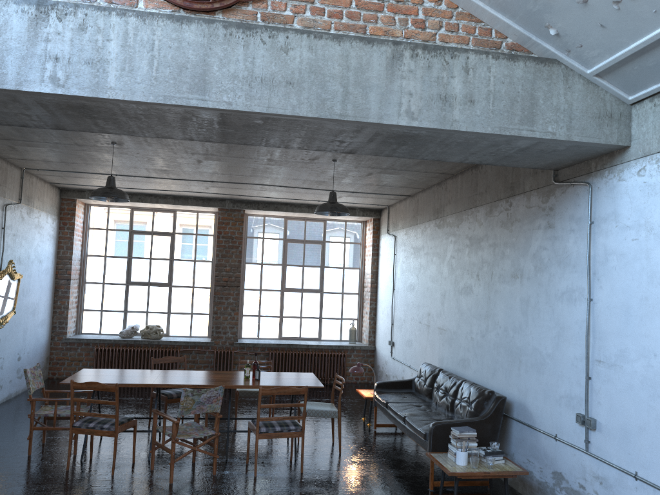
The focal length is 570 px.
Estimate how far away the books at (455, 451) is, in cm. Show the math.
Opposite edges: (448, 450), (468, 454)
Actual size ≈ 20.7 cm
Size in the image = sqrt((468 - 448)^2 + (454 - 450)^2) = 20 px
Depth = focal length * actual size / size in the image = 570 * 20.7 / 20 = 590.0 cm
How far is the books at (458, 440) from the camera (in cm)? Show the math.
Opposite edges: (450, 440), (478, 441)
Actual size ≈ 28.7 cm
Size in the image = sqrt((478 - 450)^2 + (441 - 440)^2) = 28 px
Depth = focal length * actual size / size in the image = 570 * 28.7 / 28 = 584.2 cm
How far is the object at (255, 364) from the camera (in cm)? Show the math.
Opposite edges: (255, 352), (256, 380)
Actual size ≈ 35.8 cm
Size in the image = sqrt((256 - 255)^2 + (380 - 352)^2) = 28 px
Depth = focal length * actual size / size in the image = 570 * 35.8 / 28 = 728.8 cm
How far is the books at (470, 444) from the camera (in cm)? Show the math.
Opposite edges: (450, 443), (477, 445)
Actual size ≈ 28.5 cm
Size in the image = sqrt((477 - 450)^2 + (445 - 443)^2) = 27 px
Depth = focal length * actual size / size in the image = 570 * 28.5 / 27 = 601.7 cm
